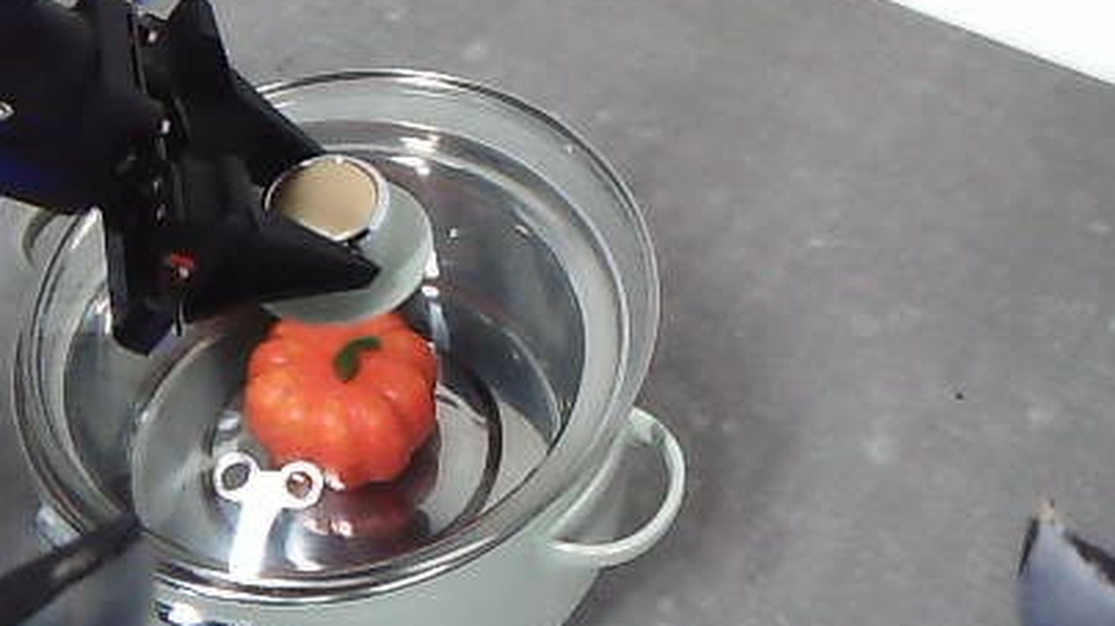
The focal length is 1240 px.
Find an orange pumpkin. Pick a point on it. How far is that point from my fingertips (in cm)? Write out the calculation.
Where the fingertips would meet: pixel (589, 550), depth ≈ 13.4 cm
Orange pumpkin: pixel (340, 395), depth ≈ 50.3 cm
Forward = object depth - fingertip depth = 50.3 - 13.4 = 36.9 cm
Right of the fingertips ≈ -10.1 cm
Down from the fingertips ≈ 0.9 cm
Straight-line distance = √(forward² + right² + down²) = √(36.9² + (-10.1)² + 0.9²) = 38.3 cm
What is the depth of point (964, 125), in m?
0.770
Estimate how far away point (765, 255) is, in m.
0.699
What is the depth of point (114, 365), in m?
0.532
